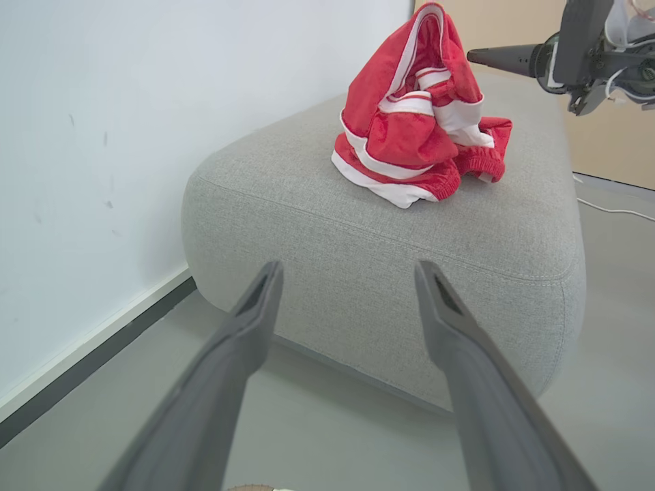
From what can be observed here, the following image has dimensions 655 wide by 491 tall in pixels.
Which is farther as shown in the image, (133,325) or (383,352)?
(133,325)

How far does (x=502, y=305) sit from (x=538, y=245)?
0.08m

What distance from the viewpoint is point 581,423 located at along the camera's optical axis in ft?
1.63

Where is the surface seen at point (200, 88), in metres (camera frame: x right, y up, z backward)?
(-0.227, 0.282, -0.617)

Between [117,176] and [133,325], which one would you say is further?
[133,325]

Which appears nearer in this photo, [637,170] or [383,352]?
[383,352]

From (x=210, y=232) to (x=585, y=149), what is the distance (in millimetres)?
1349

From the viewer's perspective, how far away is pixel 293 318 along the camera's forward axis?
0.48 metres

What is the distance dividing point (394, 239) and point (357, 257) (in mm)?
47

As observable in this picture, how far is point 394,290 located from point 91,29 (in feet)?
1.69

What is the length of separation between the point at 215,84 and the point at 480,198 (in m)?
0.53

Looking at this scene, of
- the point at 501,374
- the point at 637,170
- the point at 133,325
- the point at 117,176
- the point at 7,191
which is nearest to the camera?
the point at 501,374

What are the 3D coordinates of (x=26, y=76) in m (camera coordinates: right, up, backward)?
(-0.355, 0.200, -0.399)

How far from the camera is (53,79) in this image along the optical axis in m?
0.42

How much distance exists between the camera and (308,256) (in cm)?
41.6

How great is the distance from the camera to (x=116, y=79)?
1.610ft

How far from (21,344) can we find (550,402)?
83.9 cm

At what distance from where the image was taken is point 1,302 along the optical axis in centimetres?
43.9

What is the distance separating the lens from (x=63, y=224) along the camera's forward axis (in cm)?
48.4

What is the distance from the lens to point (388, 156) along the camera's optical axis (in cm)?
36.1

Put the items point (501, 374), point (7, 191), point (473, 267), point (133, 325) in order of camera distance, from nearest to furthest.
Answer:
point (501, 374)
point (473, 267)
point (7, 191)
point (133, 325)

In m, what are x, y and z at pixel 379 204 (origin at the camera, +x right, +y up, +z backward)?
(0.063, 0.048, -0.395)

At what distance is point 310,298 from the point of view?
0.44 meters
